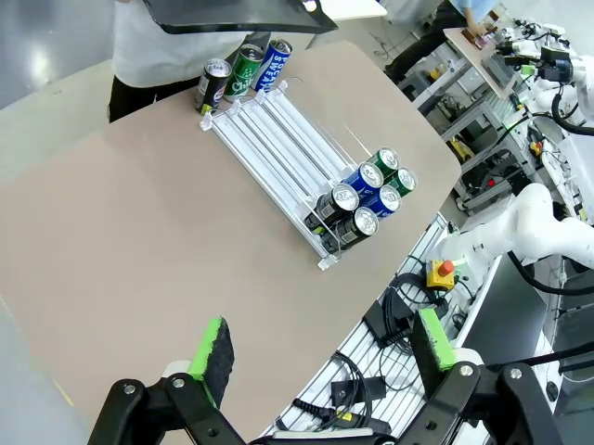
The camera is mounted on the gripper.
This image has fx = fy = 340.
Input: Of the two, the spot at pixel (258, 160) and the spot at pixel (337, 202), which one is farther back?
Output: spot at pixel (258, 160)
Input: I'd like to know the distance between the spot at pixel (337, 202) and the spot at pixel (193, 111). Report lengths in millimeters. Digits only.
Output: 350
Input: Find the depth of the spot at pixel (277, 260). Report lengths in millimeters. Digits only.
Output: 605
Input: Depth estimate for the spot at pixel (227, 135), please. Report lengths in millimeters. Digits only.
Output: 648
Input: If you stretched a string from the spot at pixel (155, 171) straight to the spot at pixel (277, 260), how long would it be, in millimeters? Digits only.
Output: 272
